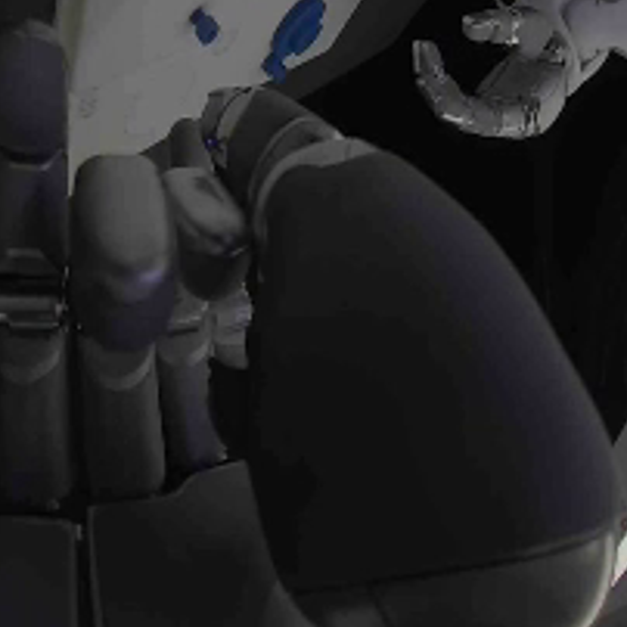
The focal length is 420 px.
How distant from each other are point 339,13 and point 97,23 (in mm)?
340

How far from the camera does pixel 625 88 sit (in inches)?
28.92

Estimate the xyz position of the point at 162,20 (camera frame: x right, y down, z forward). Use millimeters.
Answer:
(-74, -112, 174)

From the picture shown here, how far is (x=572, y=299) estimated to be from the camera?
88.2 centimetres

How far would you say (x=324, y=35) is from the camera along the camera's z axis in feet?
1.420

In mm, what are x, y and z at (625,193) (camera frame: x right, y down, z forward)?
(716, -184, 787)

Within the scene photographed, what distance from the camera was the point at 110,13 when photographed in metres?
0.141

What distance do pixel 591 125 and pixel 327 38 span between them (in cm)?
68.0

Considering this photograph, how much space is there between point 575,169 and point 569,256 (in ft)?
0.520

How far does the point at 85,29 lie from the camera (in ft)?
0.445

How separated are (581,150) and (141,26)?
934 millimetres

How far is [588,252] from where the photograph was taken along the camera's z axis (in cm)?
84.2

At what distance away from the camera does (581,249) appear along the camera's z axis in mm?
843

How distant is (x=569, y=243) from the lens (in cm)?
84.6

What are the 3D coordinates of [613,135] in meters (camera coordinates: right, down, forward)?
(0.676, -0.286, 0.759)

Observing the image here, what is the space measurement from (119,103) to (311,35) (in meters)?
0.195

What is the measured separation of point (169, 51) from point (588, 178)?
922mm

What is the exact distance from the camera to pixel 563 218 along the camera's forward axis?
0.833 m
